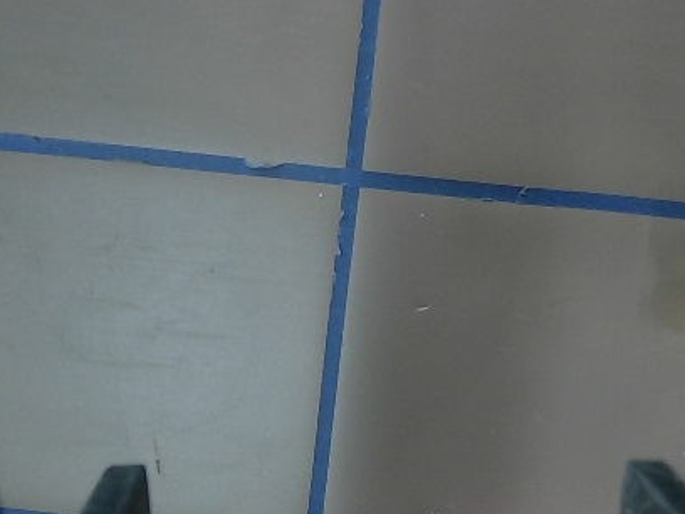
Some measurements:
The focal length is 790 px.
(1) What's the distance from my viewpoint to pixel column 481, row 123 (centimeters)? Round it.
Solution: 45 cm
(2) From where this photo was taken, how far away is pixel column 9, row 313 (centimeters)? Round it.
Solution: 48 cm
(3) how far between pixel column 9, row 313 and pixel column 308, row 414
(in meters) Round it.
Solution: 0.19 m
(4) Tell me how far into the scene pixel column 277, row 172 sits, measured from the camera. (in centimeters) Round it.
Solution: 46 cm
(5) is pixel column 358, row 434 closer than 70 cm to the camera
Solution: Yes
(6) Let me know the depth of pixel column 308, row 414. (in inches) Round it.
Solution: 19 in
